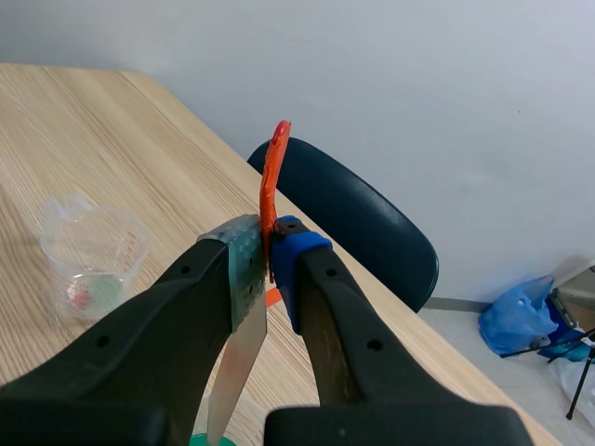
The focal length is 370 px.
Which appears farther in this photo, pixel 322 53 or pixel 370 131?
pixel 370 131

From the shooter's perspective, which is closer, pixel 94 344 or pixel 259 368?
pixel 94 344

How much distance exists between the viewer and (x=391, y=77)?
0.960 meters

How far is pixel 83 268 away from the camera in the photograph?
1.338 feet

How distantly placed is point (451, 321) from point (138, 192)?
1.661m

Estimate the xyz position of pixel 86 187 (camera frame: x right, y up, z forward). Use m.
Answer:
(-0.306, 0.048, 0.511)

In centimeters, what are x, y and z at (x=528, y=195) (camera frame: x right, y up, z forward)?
(83.6, 9.5, 133.8)

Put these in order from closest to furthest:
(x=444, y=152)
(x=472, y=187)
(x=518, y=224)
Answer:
(x=444, y=152)
(x=472, y=187)
(x=518, y=224)

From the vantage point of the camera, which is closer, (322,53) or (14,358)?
(14,358)

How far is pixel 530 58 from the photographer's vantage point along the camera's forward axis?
98.5 cm

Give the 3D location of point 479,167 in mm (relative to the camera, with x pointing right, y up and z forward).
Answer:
(591, 179, 1215)

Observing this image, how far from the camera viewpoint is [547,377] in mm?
1736

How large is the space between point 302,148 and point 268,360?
43.2cm

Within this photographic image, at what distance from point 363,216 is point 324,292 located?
0.595m

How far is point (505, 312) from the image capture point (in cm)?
168.9

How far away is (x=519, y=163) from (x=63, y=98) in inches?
51.43

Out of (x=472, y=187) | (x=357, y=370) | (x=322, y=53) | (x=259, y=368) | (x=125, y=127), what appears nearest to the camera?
(x=357, y=370)

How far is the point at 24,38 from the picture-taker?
76.3 centimetres

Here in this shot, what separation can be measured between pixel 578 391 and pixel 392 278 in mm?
1599

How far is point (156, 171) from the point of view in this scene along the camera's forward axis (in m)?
0.599

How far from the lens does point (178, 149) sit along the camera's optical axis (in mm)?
671

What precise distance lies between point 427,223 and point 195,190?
0.987 m

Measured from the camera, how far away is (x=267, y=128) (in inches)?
39.33
